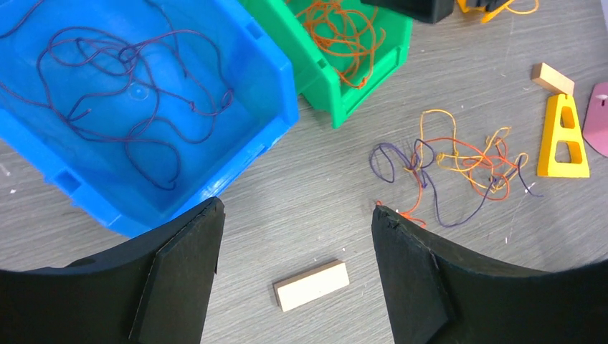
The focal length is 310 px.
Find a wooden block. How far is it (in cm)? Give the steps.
Position in the image: (302, 288)
Edge pixels: (277, 298), (346, 272)
Apparent size = √((346 - 277)² + (298 - 272)²) = 74 px
Actual size ≈ 7.5 cm
Distance from the camera = focal length · actual size / apparent size = 310 · 7.5 / 74 = 31.4 cm
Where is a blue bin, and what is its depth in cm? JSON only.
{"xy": [47, 140], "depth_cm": 17.4}
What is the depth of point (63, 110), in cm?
25.1
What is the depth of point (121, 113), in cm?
26.6
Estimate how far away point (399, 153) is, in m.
0.369
